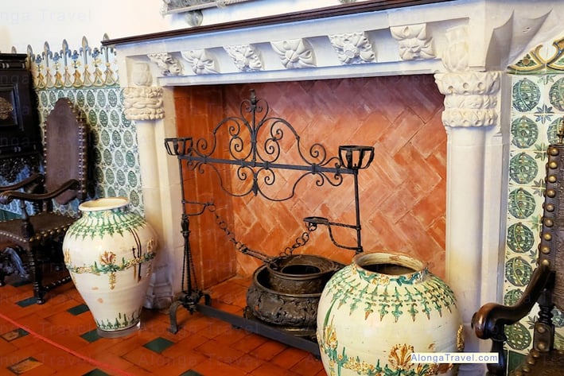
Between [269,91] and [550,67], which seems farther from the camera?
[269,91]

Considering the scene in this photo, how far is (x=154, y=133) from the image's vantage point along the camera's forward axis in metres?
2.65

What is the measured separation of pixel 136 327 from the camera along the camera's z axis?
2.57 m

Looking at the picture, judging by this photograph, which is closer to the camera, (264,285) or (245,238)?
(264,285)

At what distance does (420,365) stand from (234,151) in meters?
1.77

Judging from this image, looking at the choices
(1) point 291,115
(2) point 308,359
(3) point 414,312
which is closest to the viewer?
(3) point 414,312

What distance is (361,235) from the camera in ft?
8.32

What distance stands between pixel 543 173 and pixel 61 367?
2.09m

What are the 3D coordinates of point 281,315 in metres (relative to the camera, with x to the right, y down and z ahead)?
(0.00, 0.54, 2.17)

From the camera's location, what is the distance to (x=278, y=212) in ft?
9.43

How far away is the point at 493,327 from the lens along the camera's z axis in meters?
1.29

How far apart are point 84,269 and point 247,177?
3.38 feet

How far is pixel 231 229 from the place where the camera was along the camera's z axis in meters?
3.09

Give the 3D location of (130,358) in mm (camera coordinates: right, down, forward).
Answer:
(-684, 774, 2297)

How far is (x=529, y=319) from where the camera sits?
1708 millimetres

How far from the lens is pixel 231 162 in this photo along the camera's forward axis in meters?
2.24

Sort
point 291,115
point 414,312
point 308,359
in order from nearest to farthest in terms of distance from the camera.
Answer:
point 414,312, point 308,359, point 291,115

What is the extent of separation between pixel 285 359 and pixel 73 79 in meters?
2.18

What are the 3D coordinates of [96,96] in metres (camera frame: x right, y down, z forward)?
(-1.12, -0.55, 3.06)

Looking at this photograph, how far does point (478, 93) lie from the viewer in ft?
5.14

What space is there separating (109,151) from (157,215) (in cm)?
63

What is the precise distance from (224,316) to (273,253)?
2.03 ft
